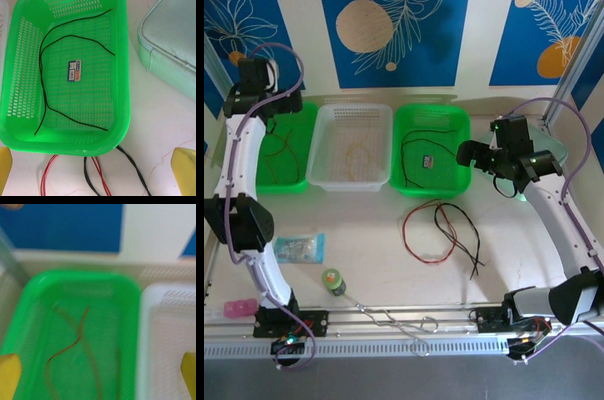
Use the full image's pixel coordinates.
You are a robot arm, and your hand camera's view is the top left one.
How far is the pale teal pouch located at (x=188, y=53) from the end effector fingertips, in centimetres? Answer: 23.3 cm
